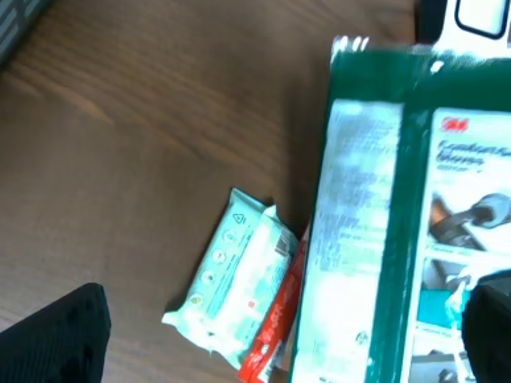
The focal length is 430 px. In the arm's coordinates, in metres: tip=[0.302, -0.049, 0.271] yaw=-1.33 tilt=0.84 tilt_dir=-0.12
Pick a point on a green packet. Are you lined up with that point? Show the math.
Green packet: at (428, 204)
Spot straight below the gripper: (150, 295)
Error right in the image ≈ 0.142 m
Error up in the image ≈ 0.057 m
Image right, in the arm's axes = (cos(yaw), sin(yaw)) = (cos(-1.33), sin(-1.33)) = (0.238, -0.971)
Image up, in the arm's axes = (-sin(yaw), cos(yaw)) = (0.971, 0.238)
Move = error right · image right + error up · image up = 0.142 · (0.238, -0.971) + 0.057 · (0.971, 0.238) = (0.089, -0.124) m
Target = tip + move = (0.302, -0.049) + (0.089, -0.124) = (0.391, -0.173) m
Distance to move = √(0.089² + (-0.124)²) = 0.153 m
Lined up (within 0.02 m)? 0.153 ≥ 0.02, so no
